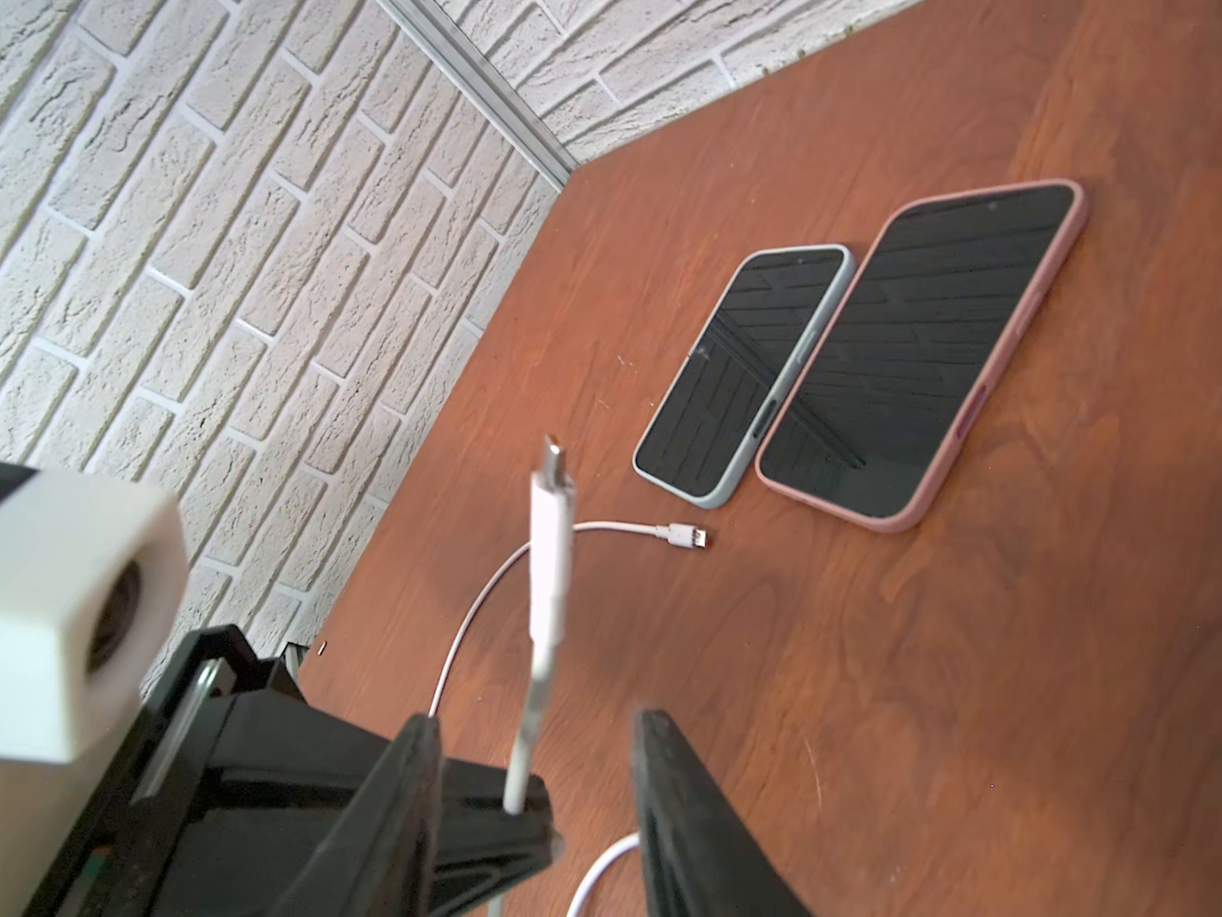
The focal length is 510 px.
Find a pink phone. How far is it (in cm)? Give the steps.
Pixel: (956, 275)
Edge pixels: (826, 510), (1002, 186)
Size in the image = sqrt((1002 - 826)^2 + (510 - 186)^2) = 369 px
Physical size ≈ 15.4 cm
Depth = focal length * physical size / size in the image = 510 * 15.4 / 369 = 21.3 cm
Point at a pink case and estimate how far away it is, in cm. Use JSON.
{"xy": [905, 520], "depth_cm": 19.6}
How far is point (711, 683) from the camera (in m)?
0.231
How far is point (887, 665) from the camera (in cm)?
18.4
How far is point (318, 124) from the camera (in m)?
0.596
